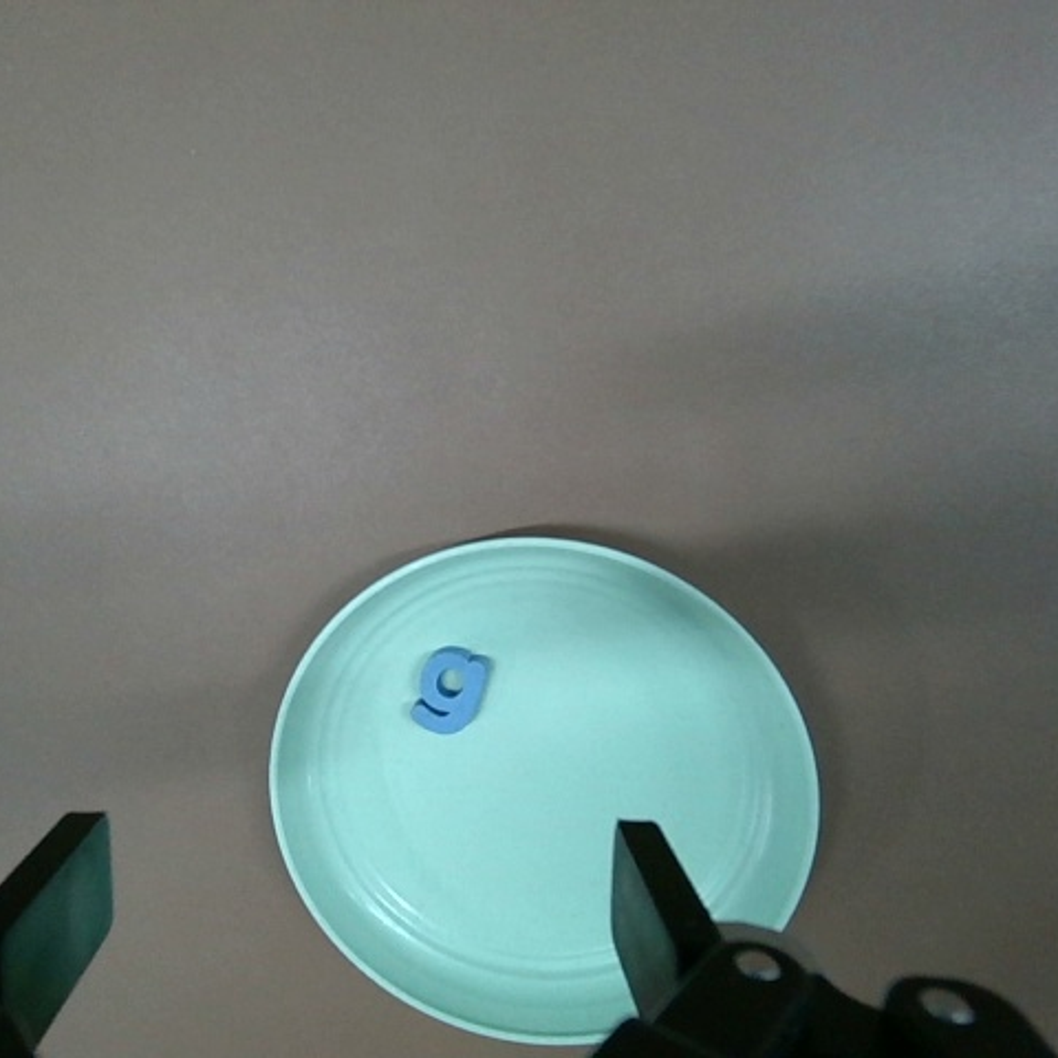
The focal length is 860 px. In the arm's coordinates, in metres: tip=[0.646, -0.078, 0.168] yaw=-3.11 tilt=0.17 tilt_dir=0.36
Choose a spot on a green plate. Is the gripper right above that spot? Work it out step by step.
Green plate: pixel (446, 858)
Spot straight below the gripper: (460, 637)
Gap right in the image ≈ -0.007 m
Gap up in the image ≈ -0.094 m
Image right, in the arm's axes = (cos(yaw), sin(yaw)) = (cos(-3.11), sin(-3.11)) = (-1.000, -0.032)
Image up, in the arm's axes = (-sin(yaw), cos(yaw)) = (0.032, -1.000)
Move = gap right × image right + gap up × image up = -0.007 × (-1.000, -0.032) + (-0.094) × (0.032, -1.000) = (0.004, 0.094) m
Target = tip + move = (0.646, -0.078) + (0.004, 0.094) = (0.650, 0.016) m
Length of the move = √(0.004² + 0.094²) = 0.094 m
Lined up (within 0.02 m)? 0.094 ≥ 0.02, so no
